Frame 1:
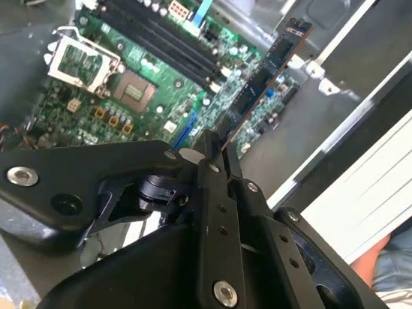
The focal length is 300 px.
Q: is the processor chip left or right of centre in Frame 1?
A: left
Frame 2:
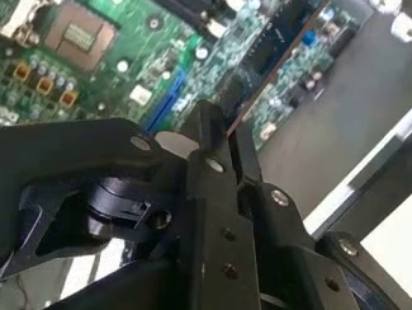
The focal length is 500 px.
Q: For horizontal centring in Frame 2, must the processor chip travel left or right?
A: right
